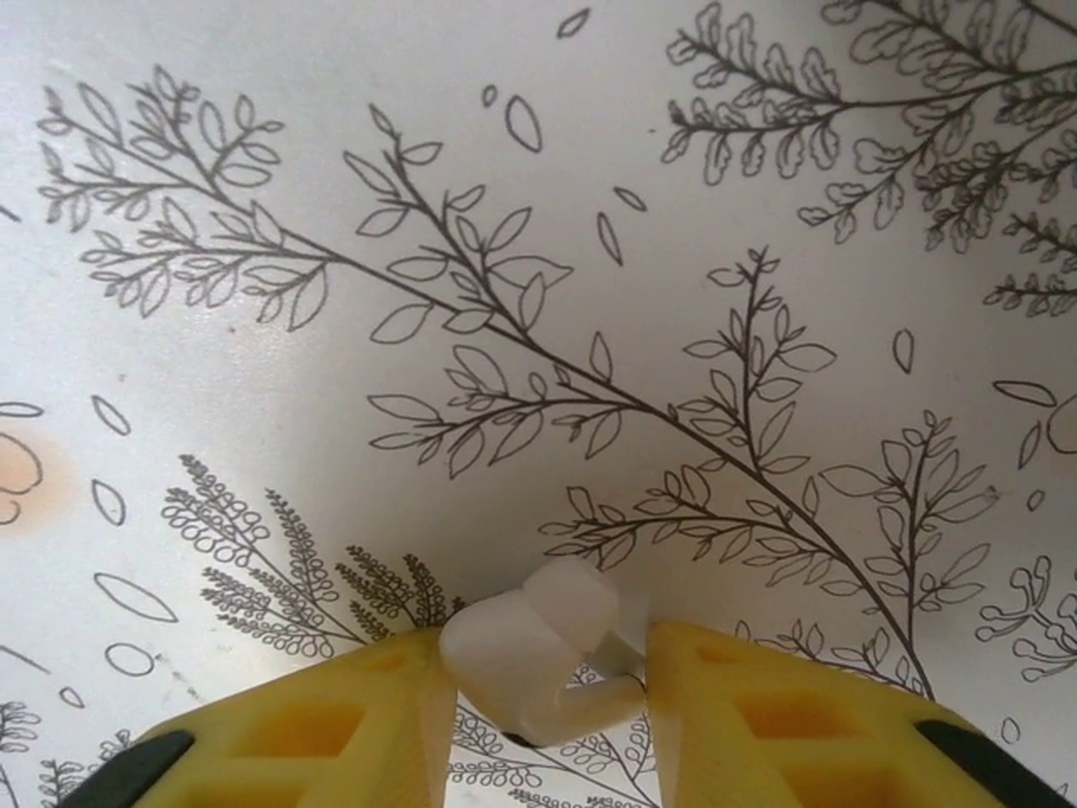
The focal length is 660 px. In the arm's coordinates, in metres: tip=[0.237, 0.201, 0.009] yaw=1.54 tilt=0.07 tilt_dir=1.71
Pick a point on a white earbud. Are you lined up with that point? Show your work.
White earbud: pixel (514, 648)
Where the gripper would land: (551, 653)
Error right in the picture ≈ -0.005 m
Error up in the picture ≈ 0.013 m
Picture right, in the arm's axes = (cos(yaw), sin(yaw)) = (cos(1.54), sin(1.54)) = (0.031, 1.000)
Picture up, in the arm's axes = (-sin(yaw), cos(yaw)) = (-1.000, 0.031)
Move = error right · picture right + error up · picture up = -0.005 · (0.031, 1.000) + 0.013 · (-1.000, 0.031) = (-0.013, -0.005) m
New position = tip + move = (0.237, 0.201) + (-0.013, -0.005) = (0.224, 0.196) m
Distance to move = √((-0.013)² + (-0.005)²) = 0.014 m
Lined up (within 0.02 m)? 0.014 < 0.02, so yes
